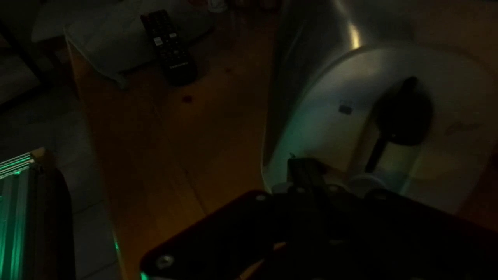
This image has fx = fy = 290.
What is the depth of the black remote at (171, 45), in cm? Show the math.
Real span ~ 4.1 cm
Opposite edges: (156, 53), (181, 41)
Span in the image = sqrt((181 - 156)**2 + (53 - 41)**2) = 28 px
Distance = focal length * real span / span in the image = 290 * 4.1 / 28 = 42.5 cm
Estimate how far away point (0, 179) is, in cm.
42.8
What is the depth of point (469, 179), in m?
0.15
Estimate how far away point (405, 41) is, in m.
0.12
